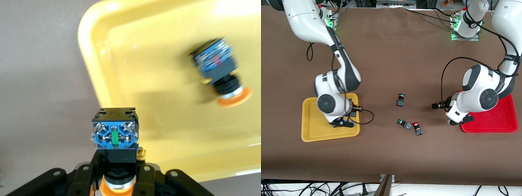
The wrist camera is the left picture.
> How far is the yellow-capped button @ (115, 137) from my fingertips? Reply in plain English.
Roughly 51 mm.
> What's the along-axis gap between the gripper tips and the yellow tray @ (163, 118)? Reply in plain English.
About 74 mm, forward only.
> in gripper-cam coordinates, is the yellow tray @ (163, 118) an up move or a down move? Reply in plain English.
Direction: up.
> Does the yellow tray @ (163, 118) lie left or right of the jaws? Reply in plain English.
Right, I think.
